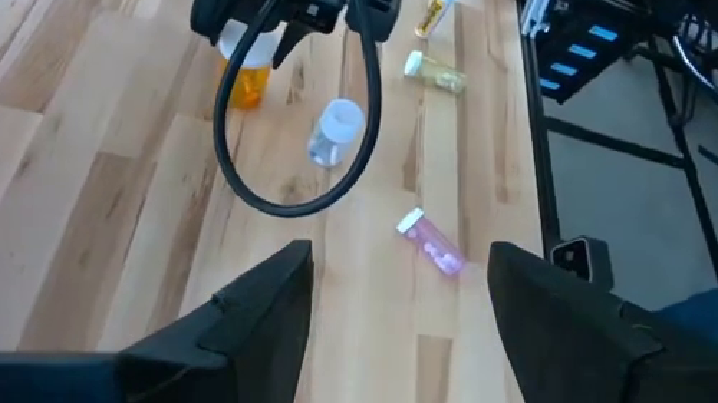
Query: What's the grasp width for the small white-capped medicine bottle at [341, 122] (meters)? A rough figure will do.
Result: 0.03 m
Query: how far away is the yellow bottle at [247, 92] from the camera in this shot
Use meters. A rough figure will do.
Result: 0.40 m
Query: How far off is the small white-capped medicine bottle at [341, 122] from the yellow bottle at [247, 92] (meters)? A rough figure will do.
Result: 0.09 m
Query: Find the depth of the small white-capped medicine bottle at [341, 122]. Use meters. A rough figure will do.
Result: 0.37 m
